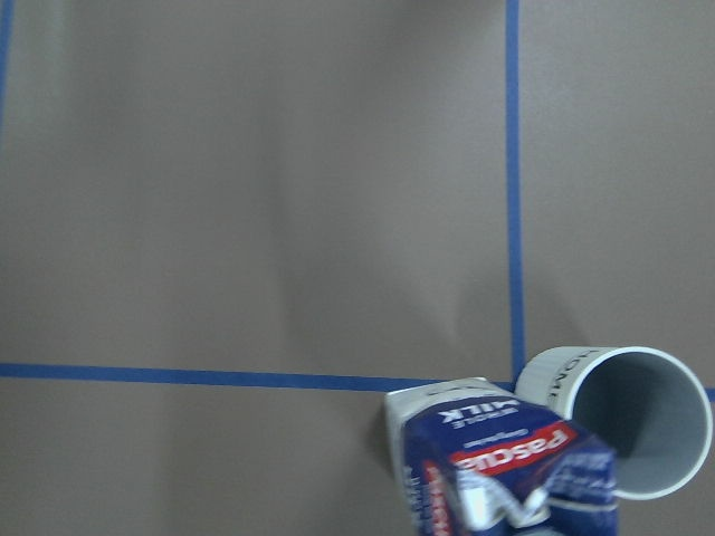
What distance is there between the spot at pixel (x=131, y=285) and the spot at pixel (x=628, y=299)?
A) 69 cm
B) 37 cm
B)
distance camera the spot at pixel (x=68, y=133)
A) 40 cm
B) 101 cm
C) 63 cm
A)
Taking 80 cm as the threshold, is the spot at pixel (x=418, y=160) beyond it from the camera?
A) No
B) Yes
A)
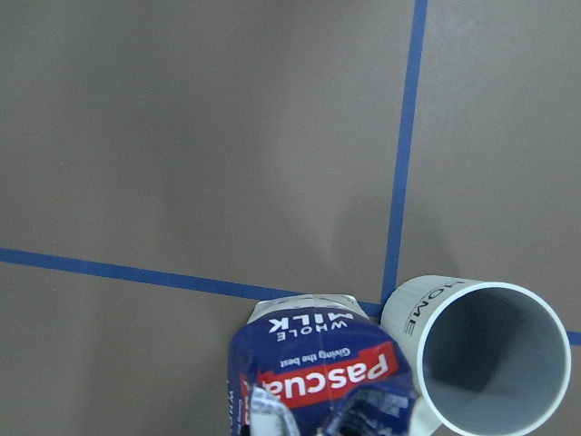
What distance is there between the spot at pixel (x=370, y=223) and the spot at pixel (x=253, y=146)?
A) 11 cm
B) 30 cm
C) 18 cm
A)
distance camera the spot at pixel (x=36, y=40)
A) 34 cm
B) 21 cm
A)
Taking 20 cm as the threshold, is the spot at pixel (x=516, y=23) beyond it from the camera?
A) No
B) Yes
B)
